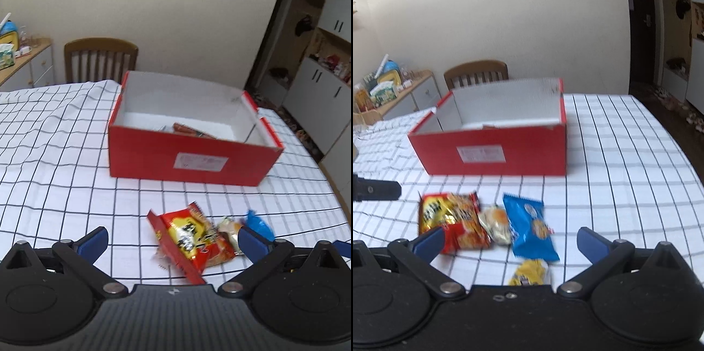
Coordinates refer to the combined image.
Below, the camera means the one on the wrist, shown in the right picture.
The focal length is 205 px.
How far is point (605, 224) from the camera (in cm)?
27.1
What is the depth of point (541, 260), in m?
0.226
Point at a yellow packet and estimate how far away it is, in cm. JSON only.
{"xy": [530, 272], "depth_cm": 20.7}
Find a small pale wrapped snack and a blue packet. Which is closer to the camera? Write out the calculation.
Small pale wrapped snack: at (496, 223), depth ≈ 26.8 cm
Blue packet: at (530, 230), depth ≈ 23.7 cm
Depths: 23.7 < 26.8
Closer to the camera: blue packet
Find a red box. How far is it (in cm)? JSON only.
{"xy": [489, 156], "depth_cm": 34.3}
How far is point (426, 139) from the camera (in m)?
0.336
